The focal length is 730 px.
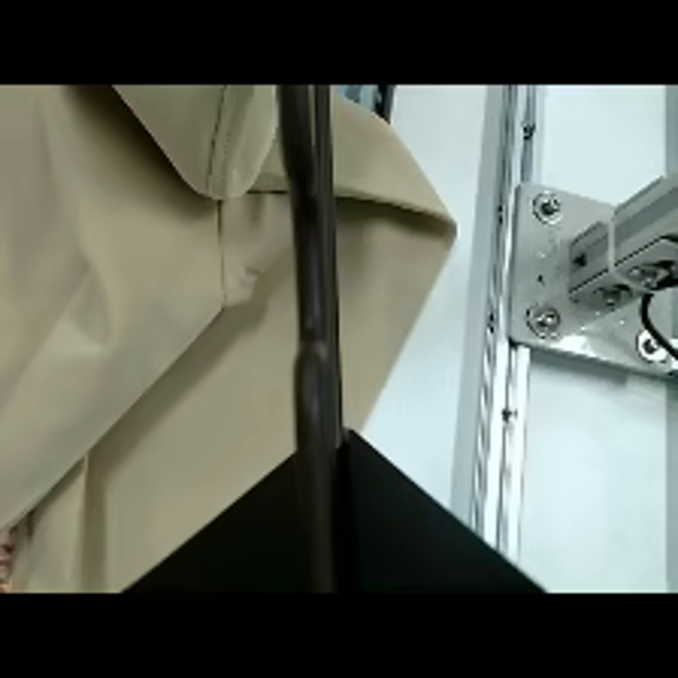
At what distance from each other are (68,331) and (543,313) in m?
0.24

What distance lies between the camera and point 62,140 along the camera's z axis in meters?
0.35

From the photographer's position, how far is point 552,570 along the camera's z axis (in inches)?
14.83

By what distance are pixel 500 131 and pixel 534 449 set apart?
19.2 centimetres

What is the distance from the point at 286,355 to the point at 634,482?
20.5 cm

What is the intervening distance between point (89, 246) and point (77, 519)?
12.2cm

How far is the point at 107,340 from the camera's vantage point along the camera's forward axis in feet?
1.03

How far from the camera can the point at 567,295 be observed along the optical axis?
400 mm

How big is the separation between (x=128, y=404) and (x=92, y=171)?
0.11 meters

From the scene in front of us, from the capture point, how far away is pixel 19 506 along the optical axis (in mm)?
310

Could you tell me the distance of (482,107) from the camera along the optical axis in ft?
1.45

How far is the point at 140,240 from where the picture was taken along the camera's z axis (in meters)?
0.33

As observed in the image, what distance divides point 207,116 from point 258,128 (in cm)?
3.5

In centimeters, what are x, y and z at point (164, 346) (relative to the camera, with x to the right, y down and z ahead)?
(-6.9, -0.2, 33.3)

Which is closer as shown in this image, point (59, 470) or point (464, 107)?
point (59, 470)

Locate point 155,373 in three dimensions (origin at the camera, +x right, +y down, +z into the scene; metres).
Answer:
(-0.074, 0.011, 0.333)

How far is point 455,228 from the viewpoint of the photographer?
40.4 centimetres

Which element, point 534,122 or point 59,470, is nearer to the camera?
point 59,470

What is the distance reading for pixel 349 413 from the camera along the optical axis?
0.37m

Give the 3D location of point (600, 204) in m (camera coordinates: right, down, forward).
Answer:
(0.165, -0.085, 0.422)
